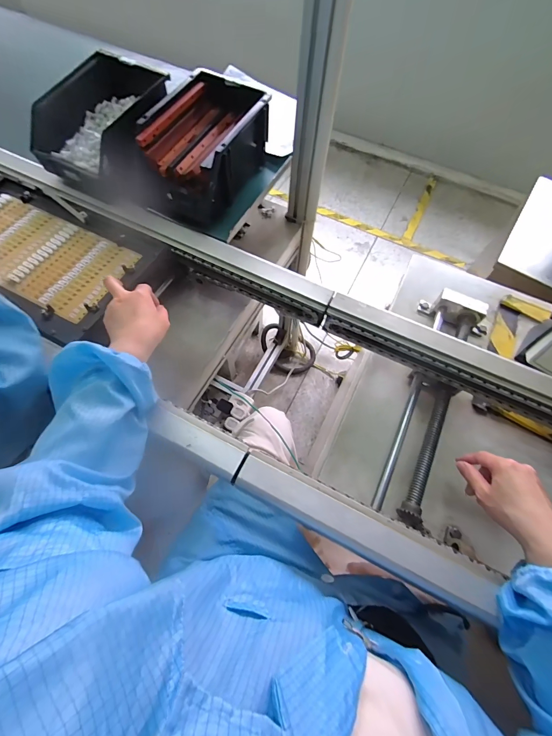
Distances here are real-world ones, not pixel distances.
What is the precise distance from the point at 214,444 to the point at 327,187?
1.790 m

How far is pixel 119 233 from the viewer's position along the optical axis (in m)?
0.565

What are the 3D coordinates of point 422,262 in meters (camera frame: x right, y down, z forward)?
(0.318, -0.229, 0.708)

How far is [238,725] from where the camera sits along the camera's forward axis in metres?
0.155

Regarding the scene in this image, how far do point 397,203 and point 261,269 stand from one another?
1.617 m

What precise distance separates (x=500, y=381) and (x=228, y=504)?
1.569ft

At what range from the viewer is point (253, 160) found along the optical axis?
0.643 meters

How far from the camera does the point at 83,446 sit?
33.6cm

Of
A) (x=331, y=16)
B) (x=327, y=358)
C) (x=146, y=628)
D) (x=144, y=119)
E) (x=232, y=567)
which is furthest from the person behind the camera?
(x=327, y=358)

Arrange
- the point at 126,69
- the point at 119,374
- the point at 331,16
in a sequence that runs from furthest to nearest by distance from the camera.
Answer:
the point at 126,69, the point at 331,16, the point at 119,374

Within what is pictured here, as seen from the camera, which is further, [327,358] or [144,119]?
[327,358]

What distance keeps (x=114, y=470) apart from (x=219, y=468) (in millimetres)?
117

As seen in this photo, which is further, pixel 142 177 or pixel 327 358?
pixel 327 358

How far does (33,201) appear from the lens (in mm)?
598

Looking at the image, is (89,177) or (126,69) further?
(126,69)

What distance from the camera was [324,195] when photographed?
1770mm

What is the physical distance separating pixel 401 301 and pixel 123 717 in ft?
2.295

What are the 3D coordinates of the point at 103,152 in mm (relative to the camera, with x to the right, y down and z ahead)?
(-286, -357, 538)

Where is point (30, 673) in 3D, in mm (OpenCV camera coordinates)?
(-106, 132, 141)

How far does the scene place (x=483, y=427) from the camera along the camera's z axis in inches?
22.14

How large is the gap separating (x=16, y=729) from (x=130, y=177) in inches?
25.75

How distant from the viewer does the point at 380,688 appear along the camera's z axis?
244 mm

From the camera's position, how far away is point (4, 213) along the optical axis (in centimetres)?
58.6
